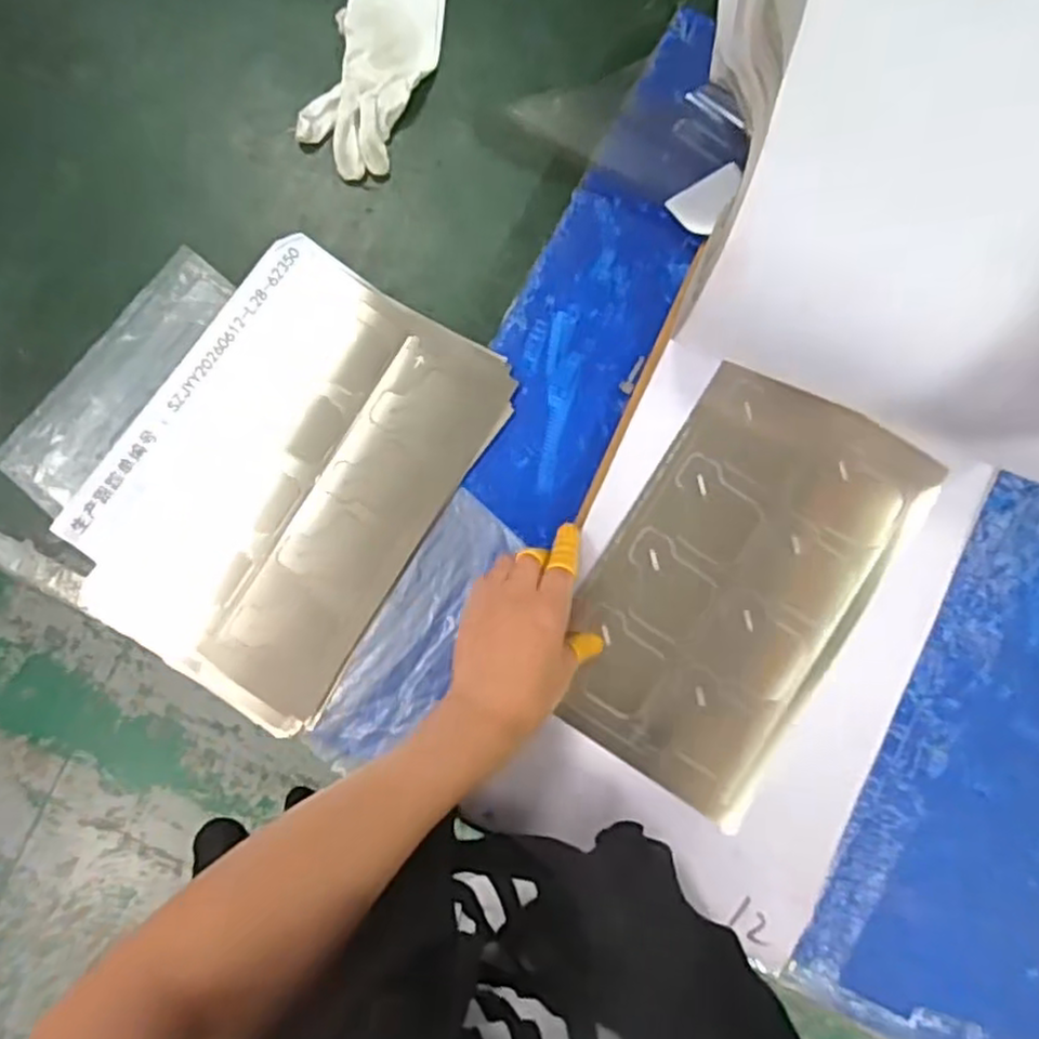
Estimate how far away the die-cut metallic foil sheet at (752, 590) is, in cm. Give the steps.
Edges: (838, 406), (618, 760)
Actual size ≈ 29.8 cm
Size in the image = √((838 - 618)² + (760 - 406)²) = 417 px
Focal length ≈ 770 px
Depth = focal length · actual size / size in the image = 770 · 29.8 / 417 = 55.0 cm
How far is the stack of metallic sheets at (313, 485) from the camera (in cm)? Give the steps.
Edges: (390, 296), (160, 657)
Actual size ≈ 32.4 cm
Size in the image = √((390 - 160)² + (657 - 296)²) = 428 px
Depth = focal length · actual size / size in the image = 770 · 32.4 / 428 = 58.3 cm
